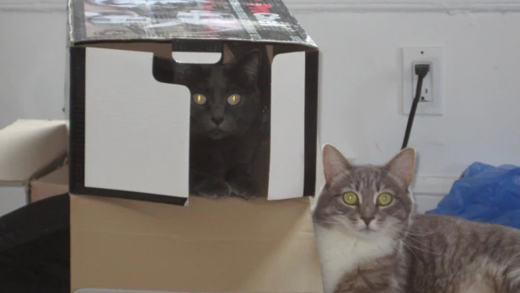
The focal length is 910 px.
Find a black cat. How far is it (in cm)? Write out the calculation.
Location: (224, 125)
Edge pixels: (224, 64), (224, 196)
Size in pixels = 196 − 64 = 132 px
Real size ≈ 17.3 cm
Distance from the camera = focal length × real size / size in pixels = 910 × 17.3 / 132 = 119.3 cm
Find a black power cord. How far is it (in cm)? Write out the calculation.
Location: (415, 102)
Edge pixels: (402, 149), (424, 64)
Size in pixels = √((424 − 402)² + (149 − 64)²) = 88 px
Real size ≈ 15.0 cm
Distance from the camera = focal length × real size / size in pixels = 910 × 15.0 / 88 = 155.1 cm
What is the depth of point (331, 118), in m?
1.633
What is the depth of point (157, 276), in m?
1.051
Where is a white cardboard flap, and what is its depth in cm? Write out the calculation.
Location: (134, 125)
Edge pixels: (110, 49), (156, 193)
Size in pixels = √((156 − 110)² + (193 − 49)²) = 151 px
Real size ≈ 17.2 cm
Distance from the camera = focal length × real size / size in pixels = 910 × 17.2 / 151 = 103.7 cm
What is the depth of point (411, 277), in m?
1.276
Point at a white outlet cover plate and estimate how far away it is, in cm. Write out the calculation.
Location: (412, 79)
Edge pixels: (421, 46), (425, 113)
Size in pixels = √((425 − 421)² + (113 − 46)²) = 67 px
Real size ≈ 11.7 cm
Distance from the camera = focal length × real size / size in pixels = 910 × 11.7 / 67 = 158.9 cm
